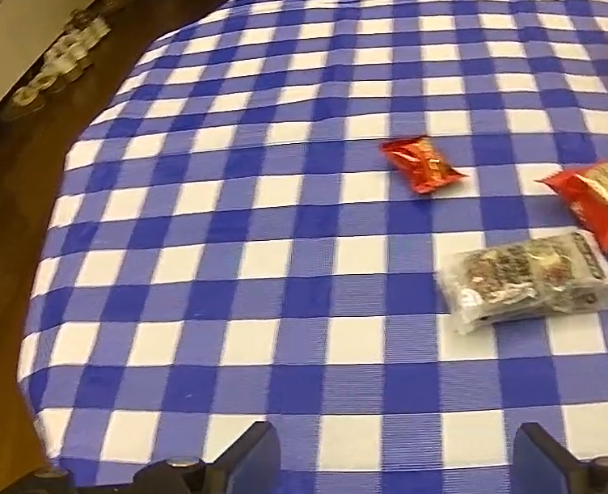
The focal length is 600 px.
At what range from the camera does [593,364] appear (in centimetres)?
25.8

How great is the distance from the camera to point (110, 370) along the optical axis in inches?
12.29

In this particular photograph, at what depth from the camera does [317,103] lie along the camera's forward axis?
0.438 metres

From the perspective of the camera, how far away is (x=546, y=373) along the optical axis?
0.261 metres

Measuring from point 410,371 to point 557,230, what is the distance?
12.1 centimetres

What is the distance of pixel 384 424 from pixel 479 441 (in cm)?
4.4

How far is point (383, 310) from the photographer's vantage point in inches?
12.02

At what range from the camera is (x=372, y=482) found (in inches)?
9.60

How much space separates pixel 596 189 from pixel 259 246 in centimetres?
19.2

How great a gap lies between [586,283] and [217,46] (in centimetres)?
40.5

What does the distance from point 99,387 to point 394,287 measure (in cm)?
16.7

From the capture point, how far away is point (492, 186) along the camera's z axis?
0.350 metres

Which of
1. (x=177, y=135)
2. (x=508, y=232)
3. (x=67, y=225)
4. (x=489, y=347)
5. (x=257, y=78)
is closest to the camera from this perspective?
(x=489, y=347)

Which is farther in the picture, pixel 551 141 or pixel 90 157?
pixel 90 157

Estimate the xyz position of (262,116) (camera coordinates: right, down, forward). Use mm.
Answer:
(-32, -96, 437)

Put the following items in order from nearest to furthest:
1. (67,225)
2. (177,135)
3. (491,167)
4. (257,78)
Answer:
1. (491,167)
2. (67,225)
3. (177,135)
4. (257,78)

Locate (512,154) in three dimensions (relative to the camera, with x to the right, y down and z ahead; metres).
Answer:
(0.131, -0.061, 0.366)

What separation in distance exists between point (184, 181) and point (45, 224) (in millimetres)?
1443

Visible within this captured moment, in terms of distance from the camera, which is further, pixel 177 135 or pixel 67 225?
pixel 177 135

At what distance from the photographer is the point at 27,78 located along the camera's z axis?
2207 mm

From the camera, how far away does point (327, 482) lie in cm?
24.8

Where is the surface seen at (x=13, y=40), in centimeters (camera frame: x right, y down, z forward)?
(-115.9, -80.7, 207.4)

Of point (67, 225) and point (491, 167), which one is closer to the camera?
point (491, 167)
